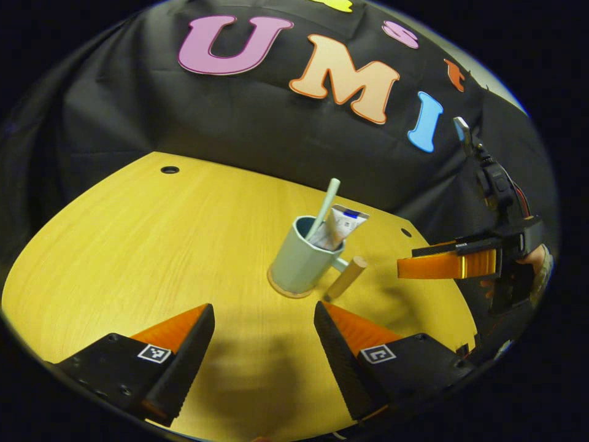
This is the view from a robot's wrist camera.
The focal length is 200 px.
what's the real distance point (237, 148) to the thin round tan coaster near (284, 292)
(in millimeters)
494

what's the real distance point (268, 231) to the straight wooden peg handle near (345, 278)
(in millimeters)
205

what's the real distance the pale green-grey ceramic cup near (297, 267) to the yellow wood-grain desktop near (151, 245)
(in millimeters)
228

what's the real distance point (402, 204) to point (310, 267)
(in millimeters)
751

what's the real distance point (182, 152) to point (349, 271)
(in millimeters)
605

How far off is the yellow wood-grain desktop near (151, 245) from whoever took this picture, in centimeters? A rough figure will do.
24

